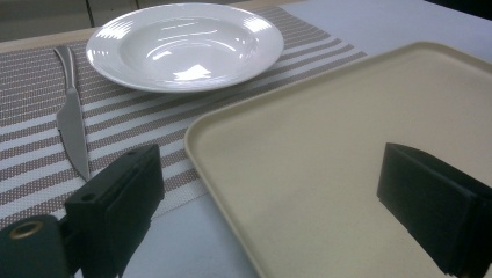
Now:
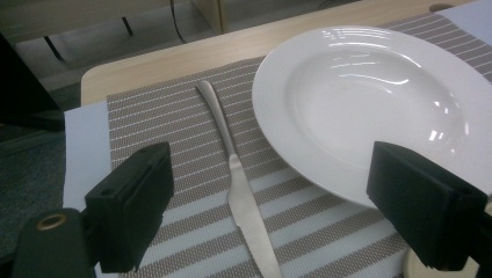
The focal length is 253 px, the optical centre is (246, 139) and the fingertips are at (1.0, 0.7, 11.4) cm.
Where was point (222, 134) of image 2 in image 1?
[68, 77]
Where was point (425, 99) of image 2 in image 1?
[229, 38]
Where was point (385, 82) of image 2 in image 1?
[201, 34]
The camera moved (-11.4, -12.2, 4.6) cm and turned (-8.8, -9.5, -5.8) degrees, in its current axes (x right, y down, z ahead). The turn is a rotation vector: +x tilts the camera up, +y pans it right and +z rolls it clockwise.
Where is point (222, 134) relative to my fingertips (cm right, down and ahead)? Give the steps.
Same point in image 1: (68, 77)
Lens distortion: small
Corrected for the turn = (68, 77) rotated by (8.8, 9.5, 5.8) degrees = (126, 27)
Parallax in y = 27 - 134 = -107 px
Pixels from centre = 27 - 139 = -112 px
Depth = (focal length * move down - pixels from centre * move ahead) / parallax = (253 * (-12.2) - (-112) * 4.6) / (-107) = (-3086.6 - (-515.2)) / (-107) = -2571.4 / (-107) = 24.0 cm
Right of the camera = (x - centre x) * depth / focal length = (222 - 246) * 24.0 / 253 = -2.3 cm
Down from the camera = (y - centre y) * depth / focal length = (134 - 139) * 24.0 / 253 = -0.5 cm
Offset = (right, down, depth) - fingertips = (-2.3, -0.5, 24.0) - (1.0, 0.7, 11.4) = (-3.3, -1.2, 12.6) cm
Between the fingers? no
